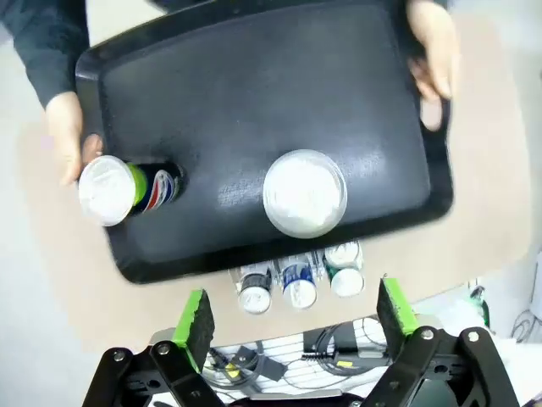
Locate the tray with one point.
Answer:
(238, 102)

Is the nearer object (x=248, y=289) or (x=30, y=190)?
(x=248, y=289)

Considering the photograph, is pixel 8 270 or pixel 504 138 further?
pixel 8 270

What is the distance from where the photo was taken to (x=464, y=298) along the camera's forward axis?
73.3 cm

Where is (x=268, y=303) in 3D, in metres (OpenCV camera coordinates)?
(-0.004, 0.150, 0.468)

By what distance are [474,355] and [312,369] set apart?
0.829 metres

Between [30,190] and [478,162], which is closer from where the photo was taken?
[478,162]

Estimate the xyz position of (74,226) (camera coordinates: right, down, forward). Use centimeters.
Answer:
(-44.2, 4.3, 59.2)

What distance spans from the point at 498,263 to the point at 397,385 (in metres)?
0.712

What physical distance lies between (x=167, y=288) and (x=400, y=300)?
577 millimetres

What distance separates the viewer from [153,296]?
61.2cm

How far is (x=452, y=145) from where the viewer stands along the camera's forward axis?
53.4 centimetres

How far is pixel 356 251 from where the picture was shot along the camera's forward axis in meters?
0.433

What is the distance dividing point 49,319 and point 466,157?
1.563 meters

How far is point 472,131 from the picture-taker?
526mm

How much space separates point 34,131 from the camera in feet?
1.819

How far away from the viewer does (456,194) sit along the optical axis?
551mm

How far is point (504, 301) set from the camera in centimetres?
150.3
